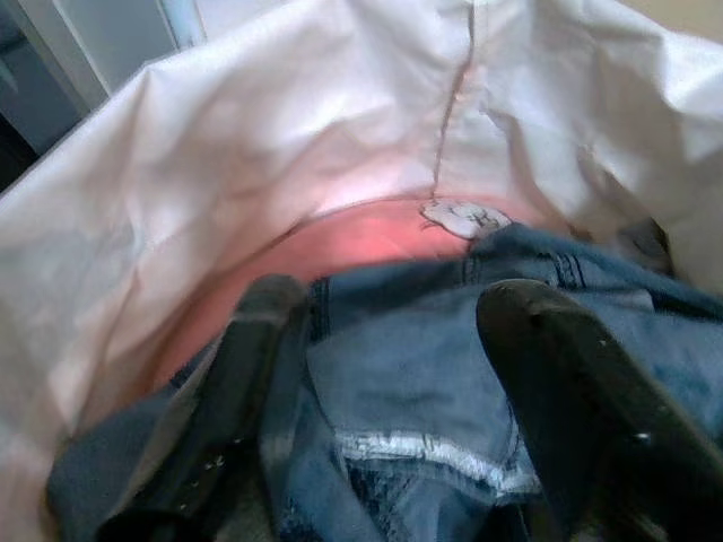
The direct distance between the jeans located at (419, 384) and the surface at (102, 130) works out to 17 centimeters.
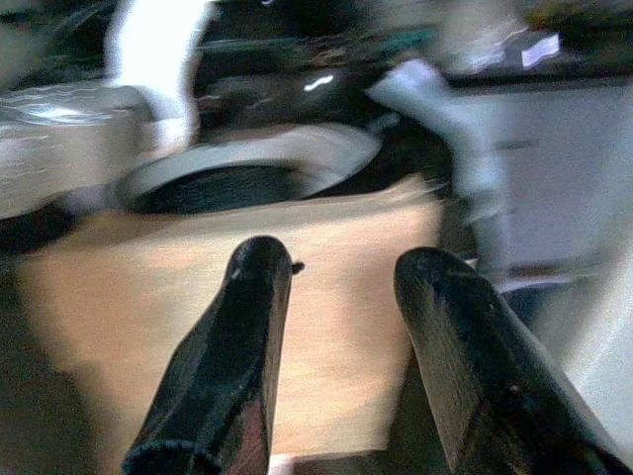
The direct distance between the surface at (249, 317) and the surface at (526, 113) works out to 103 centimeters.
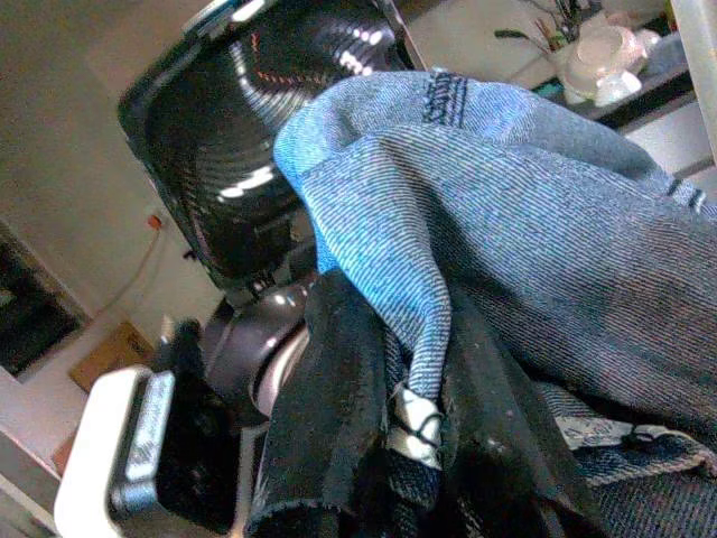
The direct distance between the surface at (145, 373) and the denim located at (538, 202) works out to 12 centimeters.
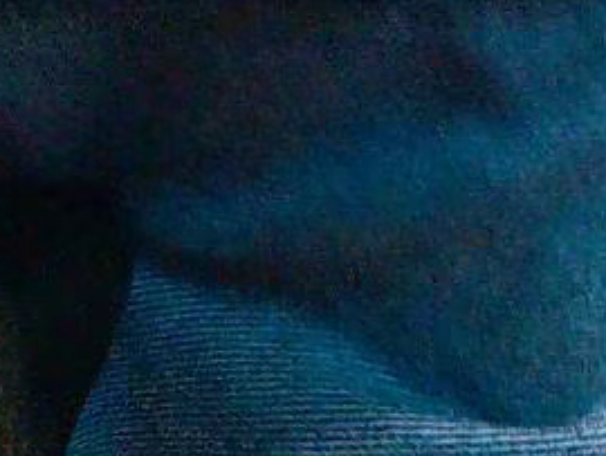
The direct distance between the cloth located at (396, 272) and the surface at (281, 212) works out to 1 centimeter.
